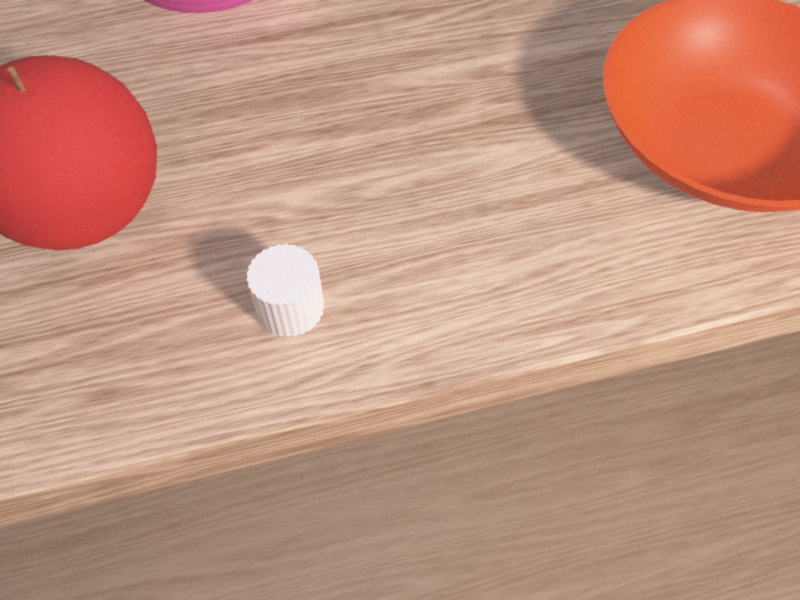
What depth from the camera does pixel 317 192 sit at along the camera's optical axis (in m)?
0.37

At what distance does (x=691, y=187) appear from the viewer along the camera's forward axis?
1.094 feet

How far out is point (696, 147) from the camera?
14.96 inches

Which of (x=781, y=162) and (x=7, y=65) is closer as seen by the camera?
(x=7, y=65)

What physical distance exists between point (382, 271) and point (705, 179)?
15.1cm

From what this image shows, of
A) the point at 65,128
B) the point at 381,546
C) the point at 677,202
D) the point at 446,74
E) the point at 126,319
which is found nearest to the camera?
the point at 65,128

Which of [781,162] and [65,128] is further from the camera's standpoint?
[781,162]

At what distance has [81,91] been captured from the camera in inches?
12.25

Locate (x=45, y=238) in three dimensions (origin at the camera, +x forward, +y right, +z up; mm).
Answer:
(321, -137, 24)

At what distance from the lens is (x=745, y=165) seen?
1.229 ft

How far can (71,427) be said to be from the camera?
31.6 centimetres

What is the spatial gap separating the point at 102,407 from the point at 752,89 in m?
0.33

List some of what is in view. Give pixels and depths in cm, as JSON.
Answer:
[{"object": "cap", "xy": [286, 289], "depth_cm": 31.6}]

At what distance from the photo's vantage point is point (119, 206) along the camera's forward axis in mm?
325

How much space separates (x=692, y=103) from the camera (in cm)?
39.4

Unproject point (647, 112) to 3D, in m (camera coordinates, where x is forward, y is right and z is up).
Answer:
(0.388, 0.115, 0.087)

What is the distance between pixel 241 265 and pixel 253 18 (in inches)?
5.98

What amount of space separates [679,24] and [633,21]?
28 millimetres
